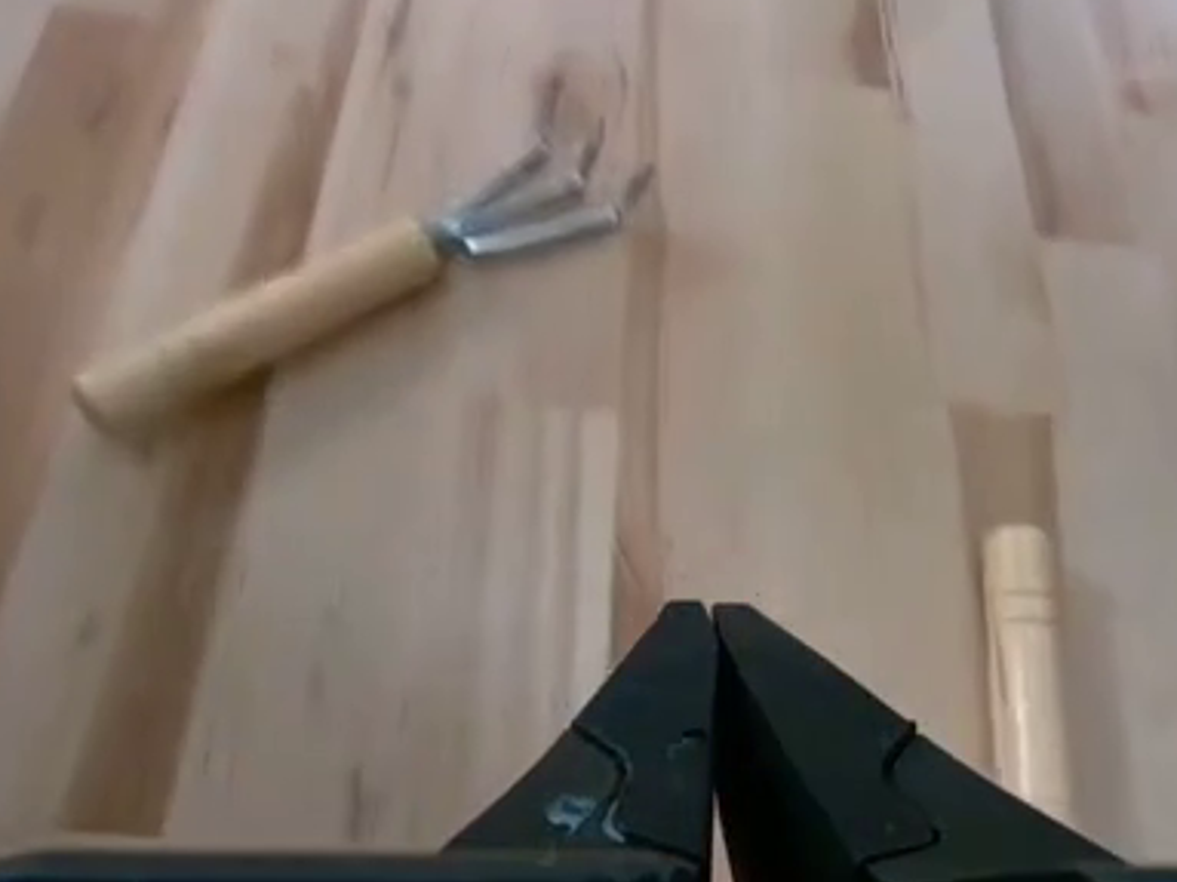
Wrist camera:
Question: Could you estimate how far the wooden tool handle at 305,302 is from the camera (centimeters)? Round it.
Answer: About 24 centimeters.

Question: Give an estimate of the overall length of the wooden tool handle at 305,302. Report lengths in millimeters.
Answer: About 93 millimeters.

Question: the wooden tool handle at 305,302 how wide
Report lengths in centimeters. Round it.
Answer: About 2 centimeters.

